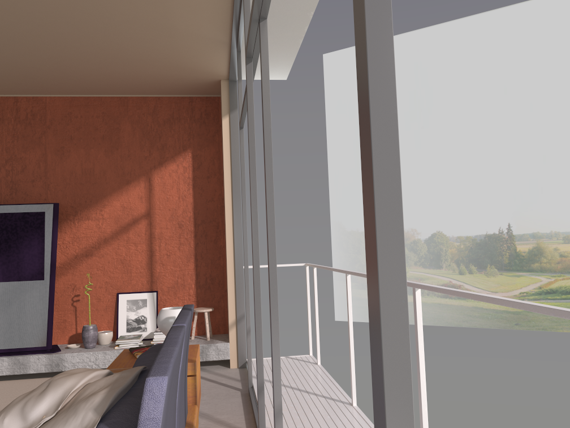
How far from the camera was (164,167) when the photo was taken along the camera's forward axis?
19.7ft

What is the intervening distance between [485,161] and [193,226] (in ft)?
55.7

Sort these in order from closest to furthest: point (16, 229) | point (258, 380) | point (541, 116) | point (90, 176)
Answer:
point (258, 380) → point (16, 229) → point (90, 176) → point (541, 116)

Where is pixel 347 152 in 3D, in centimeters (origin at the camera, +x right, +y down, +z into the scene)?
(291, -288, 2333)

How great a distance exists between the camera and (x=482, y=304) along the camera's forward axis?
20.0 m

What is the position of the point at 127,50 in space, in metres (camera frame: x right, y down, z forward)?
(-1.47, -1.52, 4.67)

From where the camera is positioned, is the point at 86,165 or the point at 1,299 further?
the point at 86,165

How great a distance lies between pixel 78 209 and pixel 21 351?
5.37ft

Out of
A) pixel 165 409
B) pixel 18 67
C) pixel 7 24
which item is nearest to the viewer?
pixel 165 409

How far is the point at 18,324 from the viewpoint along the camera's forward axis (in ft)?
17.2

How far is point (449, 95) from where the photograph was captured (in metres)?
20.9

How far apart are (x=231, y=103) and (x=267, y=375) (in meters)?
2.89

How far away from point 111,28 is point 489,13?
65.0 ft

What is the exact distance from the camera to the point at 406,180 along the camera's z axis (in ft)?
71.5

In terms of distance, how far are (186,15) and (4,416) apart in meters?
3.14

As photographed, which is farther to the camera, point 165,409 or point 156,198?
point 156,198

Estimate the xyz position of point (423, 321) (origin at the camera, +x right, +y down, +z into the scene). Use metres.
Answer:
(5.86, 4.54, 21.23)

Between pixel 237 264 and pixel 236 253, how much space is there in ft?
0.39

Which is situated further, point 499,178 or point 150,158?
point 499,178

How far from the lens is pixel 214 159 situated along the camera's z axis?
609 cm

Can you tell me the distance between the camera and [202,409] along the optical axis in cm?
407

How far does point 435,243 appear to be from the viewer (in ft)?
69.1

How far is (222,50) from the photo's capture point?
15.6 ft
